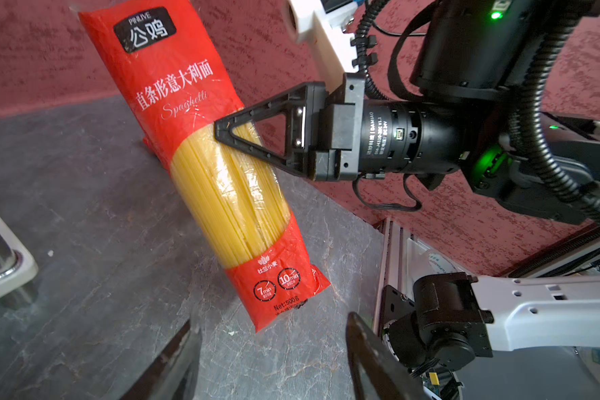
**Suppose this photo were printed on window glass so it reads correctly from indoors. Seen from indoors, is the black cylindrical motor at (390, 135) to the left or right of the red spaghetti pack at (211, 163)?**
right

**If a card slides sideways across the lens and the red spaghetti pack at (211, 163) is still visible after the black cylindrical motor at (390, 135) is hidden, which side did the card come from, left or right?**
right

